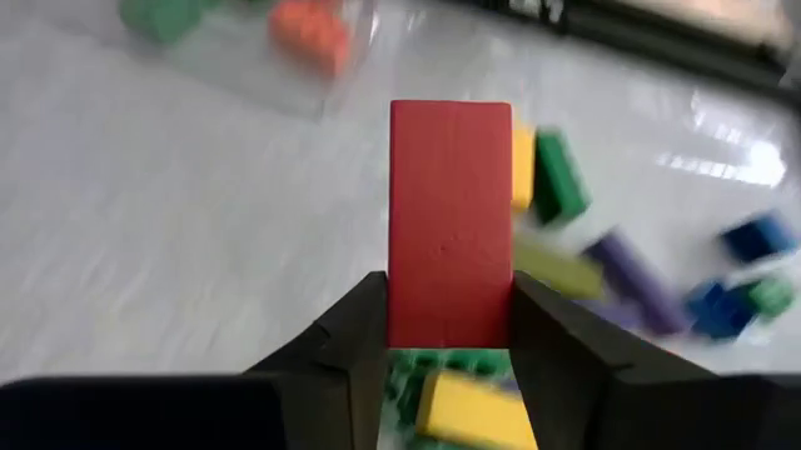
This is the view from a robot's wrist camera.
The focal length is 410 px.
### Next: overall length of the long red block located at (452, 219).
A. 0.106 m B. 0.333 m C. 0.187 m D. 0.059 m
D.

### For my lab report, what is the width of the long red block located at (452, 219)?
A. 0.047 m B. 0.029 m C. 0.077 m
B.

